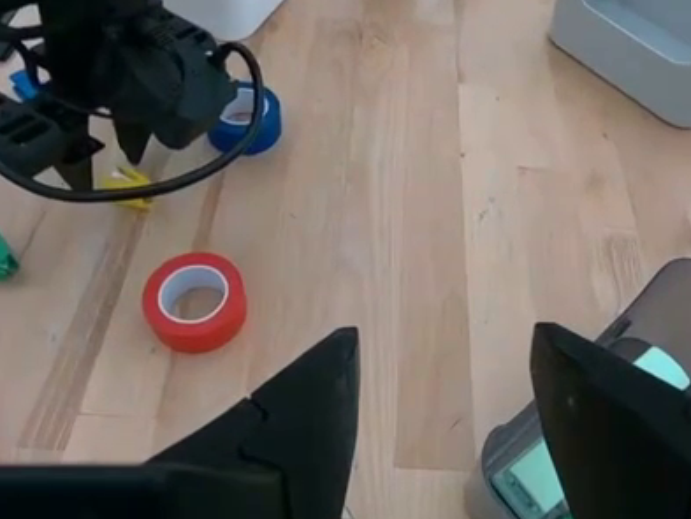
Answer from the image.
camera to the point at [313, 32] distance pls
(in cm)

It's about 55.6 centimeters away.

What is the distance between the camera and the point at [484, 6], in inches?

About 23.4 inches from the camera.

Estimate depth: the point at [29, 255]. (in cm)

40.3 centimeters, roughly.

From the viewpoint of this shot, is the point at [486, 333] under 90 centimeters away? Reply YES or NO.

YES

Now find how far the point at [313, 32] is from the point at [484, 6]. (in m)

Estimated: 0.190 meters.

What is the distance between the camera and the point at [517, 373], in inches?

That's 14.3 inches.

